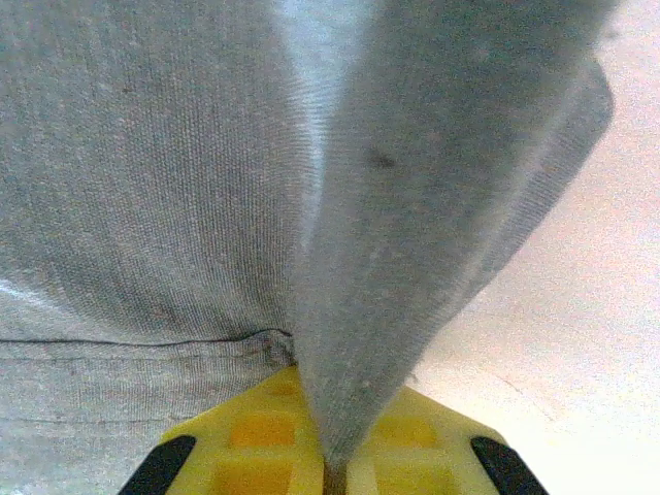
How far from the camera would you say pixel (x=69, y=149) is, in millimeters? about 80mm
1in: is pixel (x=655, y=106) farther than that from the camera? yes
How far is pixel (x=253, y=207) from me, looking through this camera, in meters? about 0.086m
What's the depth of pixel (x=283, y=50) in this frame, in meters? about 0.072m
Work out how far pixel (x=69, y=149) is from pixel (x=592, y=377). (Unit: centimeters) about 12.3cm
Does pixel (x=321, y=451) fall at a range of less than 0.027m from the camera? no
